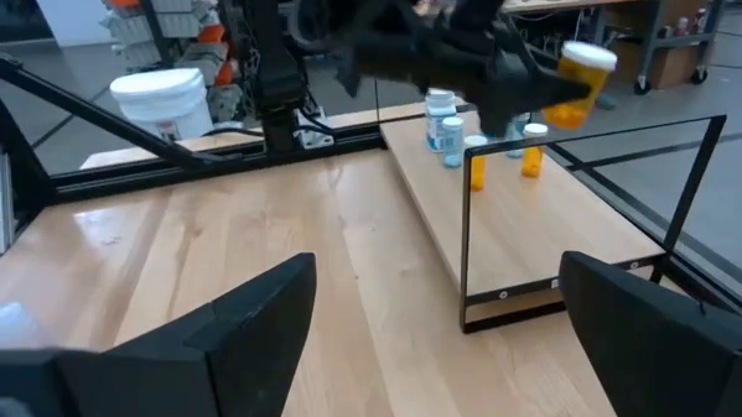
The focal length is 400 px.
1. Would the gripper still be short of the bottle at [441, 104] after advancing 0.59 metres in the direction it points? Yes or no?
No.
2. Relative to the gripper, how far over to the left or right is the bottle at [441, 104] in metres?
Right 0.046 metres.
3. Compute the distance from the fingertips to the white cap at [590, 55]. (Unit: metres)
0.308 metres.
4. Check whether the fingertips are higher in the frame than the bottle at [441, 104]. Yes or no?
No.
